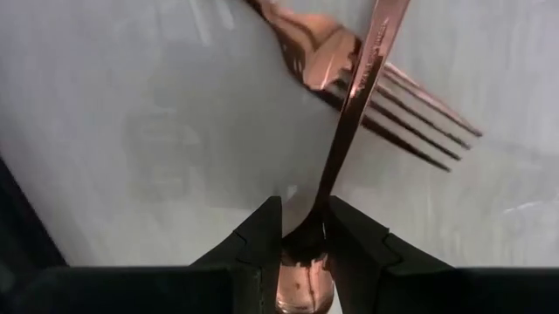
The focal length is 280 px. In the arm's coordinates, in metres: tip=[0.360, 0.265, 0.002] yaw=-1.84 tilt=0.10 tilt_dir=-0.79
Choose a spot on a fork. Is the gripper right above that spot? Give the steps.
Fork: pixel (410, 110)
Spot straight below the gripper: (308, 208)
Gap right in the image: about 0.035 m
Gap up in the image: about 0.038 m
Image right, in the arm's axes = (cos(yaw), sin(yaw)) = (cos(-1.84), sin(-1.84)) = (-0.266, -0.964)
Image up, in the arm's axes = (-sin(yaw), cos(yaw)) = (0.964, -0.266)
Move = gap right * image right + gap up * image up = 0.035 * (-0.266, -0.964) + 0.038 * (0.964, -0.266) = (0.027, -0.044) m
Target = tip + move = (0.360, 0.265) + (0.027, -0.044) = (0.387, 0.221) m
Length of the move = sqrt(0.027^2 + (-0.044)^2) = 0.052 m
Lined up (within 0.02 m)? 0.052 >= 0.02, so no
